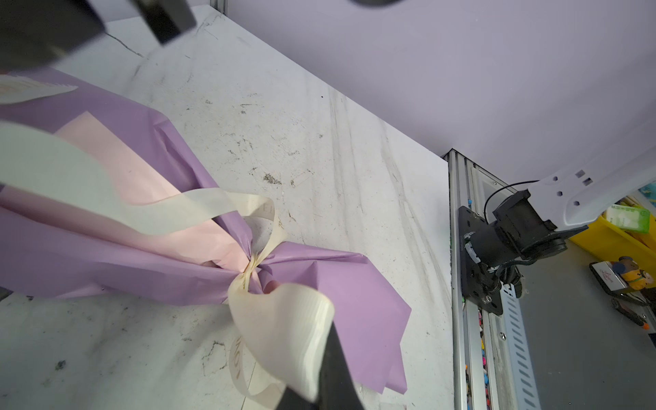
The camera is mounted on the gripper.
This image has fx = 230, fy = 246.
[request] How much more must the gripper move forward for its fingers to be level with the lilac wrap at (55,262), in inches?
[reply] About 2 in
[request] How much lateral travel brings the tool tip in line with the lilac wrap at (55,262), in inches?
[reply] Left by 7 in
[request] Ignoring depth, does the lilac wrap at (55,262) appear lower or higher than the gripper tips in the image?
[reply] Higher
